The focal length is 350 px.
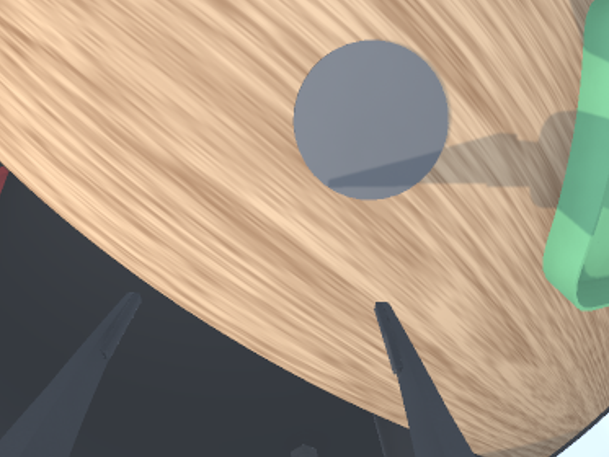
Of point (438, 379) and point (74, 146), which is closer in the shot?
point (74, 146)

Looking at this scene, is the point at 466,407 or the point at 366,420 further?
the point at 366,420

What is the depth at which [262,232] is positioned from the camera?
0.219m

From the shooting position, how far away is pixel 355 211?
0.219 meters

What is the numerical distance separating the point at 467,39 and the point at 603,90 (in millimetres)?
114

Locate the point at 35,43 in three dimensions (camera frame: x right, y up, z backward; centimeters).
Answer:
(-16.6, 11.3, -15.0)

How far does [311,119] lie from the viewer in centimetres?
18.8

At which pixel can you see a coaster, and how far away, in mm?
[371, 119], 191 mm

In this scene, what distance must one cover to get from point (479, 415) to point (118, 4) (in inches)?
20.11

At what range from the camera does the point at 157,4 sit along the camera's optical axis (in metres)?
0.154

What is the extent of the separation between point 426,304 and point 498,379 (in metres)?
0.169

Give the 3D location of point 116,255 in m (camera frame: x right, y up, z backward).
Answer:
(-0.128, -0.020, -0.216)

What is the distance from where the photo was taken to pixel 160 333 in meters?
1.319

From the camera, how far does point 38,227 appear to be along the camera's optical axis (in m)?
1.076

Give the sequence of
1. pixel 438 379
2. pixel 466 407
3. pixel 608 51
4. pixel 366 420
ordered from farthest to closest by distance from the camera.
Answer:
pixel 366 420
pixel 466 407
pixel 438 379
pixel 608 51

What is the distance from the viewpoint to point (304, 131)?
19.1 centimetres

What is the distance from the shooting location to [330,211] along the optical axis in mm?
217

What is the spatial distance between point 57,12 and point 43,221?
1.247m
